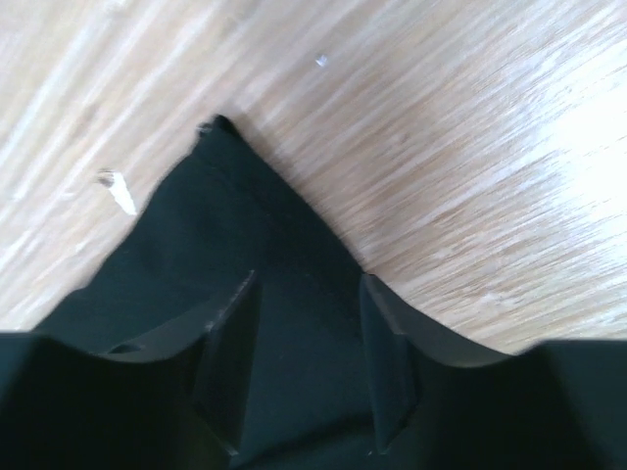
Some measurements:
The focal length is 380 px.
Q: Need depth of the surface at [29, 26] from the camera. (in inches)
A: Roughly 6.6 inches from the viewpoint.
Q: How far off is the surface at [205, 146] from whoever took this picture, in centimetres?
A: I'd estimate 15.5 centimetres.
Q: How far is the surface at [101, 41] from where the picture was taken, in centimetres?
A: I'd estimate 15.8 centimetres.
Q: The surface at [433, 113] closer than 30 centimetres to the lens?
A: yes
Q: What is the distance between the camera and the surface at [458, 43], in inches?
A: It's about 4.6 inches away.
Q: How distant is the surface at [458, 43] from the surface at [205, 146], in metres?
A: It comes to 0.099 metres.
